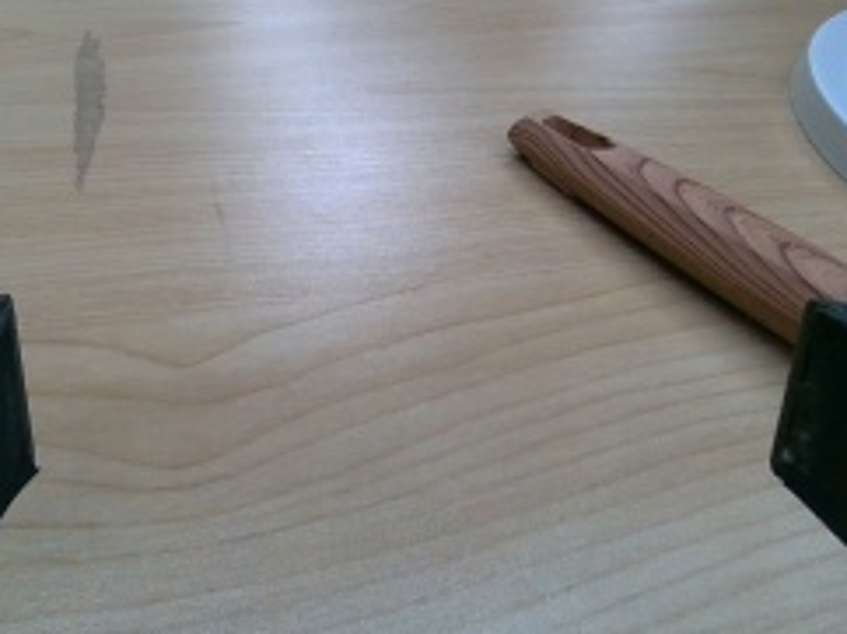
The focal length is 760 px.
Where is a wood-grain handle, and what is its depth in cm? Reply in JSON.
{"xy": [733, 250], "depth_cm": 17.4}
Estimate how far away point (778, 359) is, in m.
0.169
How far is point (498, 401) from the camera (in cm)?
15.6
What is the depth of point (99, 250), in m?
0.183
